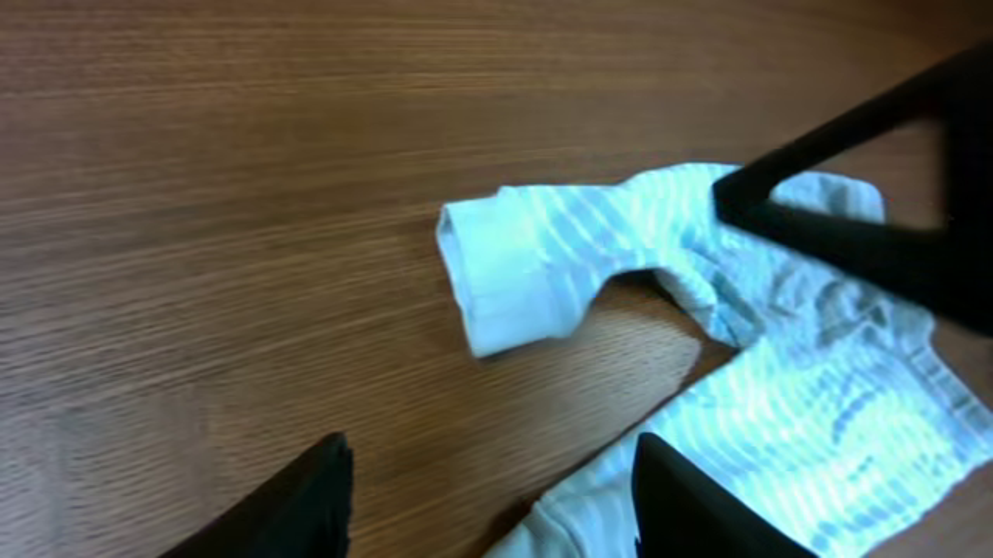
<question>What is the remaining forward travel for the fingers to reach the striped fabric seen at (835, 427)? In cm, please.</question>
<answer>12.4 cm</answer>
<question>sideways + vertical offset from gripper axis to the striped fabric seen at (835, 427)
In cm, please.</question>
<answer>right by 17.2 cm; down by 10.6 cm</answer>
